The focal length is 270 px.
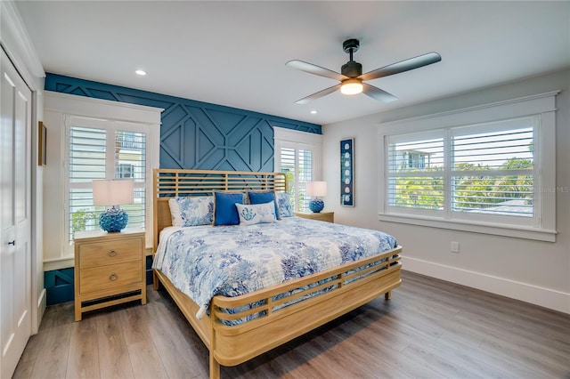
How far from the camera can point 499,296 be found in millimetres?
3182

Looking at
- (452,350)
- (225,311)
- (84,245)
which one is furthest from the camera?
(84,245)

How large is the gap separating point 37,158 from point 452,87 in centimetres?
458

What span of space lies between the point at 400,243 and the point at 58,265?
450cm

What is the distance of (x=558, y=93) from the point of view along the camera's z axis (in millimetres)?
2867

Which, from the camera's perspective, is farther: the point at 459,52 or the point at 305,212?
the point at 305,212

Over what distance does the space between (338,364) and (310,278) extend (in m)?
0.65

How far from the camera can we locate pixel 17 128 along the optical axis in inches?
77.1

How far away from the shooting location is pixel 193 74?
2961 millimetres

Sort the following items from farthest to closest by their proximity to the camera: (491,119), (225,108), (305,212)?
(305,212) → (225,108) → (491,119)

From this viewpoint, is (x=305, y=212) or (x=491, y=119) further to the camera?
(x=305, y=212)

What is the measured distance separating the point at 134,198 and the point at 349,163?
3.55 m

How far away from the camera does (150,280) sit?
3525mm

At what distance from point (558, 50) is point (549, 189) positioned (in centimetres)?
141

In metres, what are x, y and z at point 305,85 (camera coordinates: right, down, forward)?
(0.25, -1.28, 3.30)

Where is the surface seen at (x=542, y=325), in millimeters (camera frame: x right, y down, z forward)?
(2442, 1286, 2535)

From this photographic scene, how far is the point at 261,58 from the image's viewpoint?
2.59 metres

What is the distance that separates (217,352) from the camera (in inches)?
68.2

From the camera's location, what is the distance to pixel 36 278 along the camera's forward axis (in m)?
2.48

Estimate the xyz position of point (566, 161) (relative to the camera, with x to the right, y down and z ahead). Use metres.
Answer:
(2.97, -0.30, 2.82)

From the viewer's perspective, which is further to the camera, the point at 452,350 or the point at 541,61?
the point at 541,61

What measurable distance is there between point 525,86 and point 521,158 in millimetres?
829

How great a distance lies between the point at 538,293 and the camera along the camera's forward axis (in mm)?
2975
